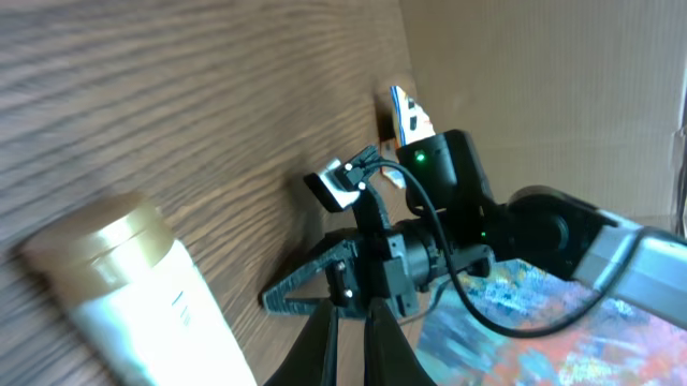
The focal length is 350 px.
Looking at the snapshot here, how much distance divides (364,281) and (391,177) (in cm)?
27.8

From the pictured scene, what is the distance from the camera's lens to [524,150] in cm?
70.8

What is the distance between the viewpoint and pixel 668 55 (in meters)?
0.565

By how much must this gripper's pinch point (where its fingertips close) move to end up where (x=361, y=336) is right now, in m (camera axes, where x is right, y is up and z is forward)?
(0.004, 0.004, -0.023)

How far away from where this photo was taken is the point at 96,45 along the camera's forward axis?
178 mm

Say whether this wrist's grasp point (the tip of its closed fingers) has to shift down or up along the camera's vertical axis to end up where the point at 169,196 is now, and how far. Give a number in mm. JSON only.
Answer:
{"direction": "up", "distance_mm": 32}

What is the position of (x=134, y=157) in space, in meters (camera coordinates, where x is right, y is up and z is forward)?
(-0.116, 0.020, 0.190)

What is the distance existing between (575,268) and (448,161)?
129 mm

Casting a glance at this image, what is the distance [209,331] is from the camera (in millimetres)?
178

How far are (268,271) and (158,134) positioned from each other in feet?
0.432

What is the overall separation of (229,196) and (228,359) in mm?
108

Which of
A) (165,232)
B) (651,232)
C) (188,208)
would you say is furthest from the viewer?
(651,232)

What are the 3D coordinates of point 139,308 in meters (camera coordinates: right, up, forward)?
(-0.085, -0.047, 0.143)

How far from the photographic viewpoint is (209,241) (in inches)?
9.07

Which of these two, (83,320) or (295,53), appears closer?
(83,320)

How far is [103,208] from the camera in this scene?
0.157 metres

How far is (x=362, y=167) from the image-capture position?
0.282 meters

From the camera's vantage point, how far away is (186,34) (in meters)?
0.228

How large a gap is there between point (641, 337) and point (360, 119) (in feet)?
2.824

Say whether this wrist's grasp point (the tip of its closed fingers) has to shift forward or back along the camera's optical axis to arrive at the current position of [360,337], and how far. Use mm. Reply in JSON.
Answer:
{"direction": "back", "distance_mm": 23}

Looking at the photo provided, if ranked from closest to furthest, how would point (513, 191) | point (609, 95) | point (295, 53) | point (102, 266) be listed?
point (102, 266)
point (295, 53)
point (609, 95)
point (513, 191)

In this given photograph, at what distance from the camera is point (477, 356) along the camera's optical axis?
1.007 m

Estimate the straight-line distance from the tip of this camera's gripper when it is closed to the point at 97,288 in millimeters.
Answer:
102

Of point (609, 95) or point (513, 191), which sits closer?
point (609, 95)

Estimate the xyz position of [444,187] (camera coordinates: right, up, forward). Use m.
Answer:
(0.088, 0.006, 0.306)

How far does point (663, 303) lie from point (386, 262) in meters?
0.201

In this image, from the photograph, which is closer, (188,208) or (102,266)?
(102,266)
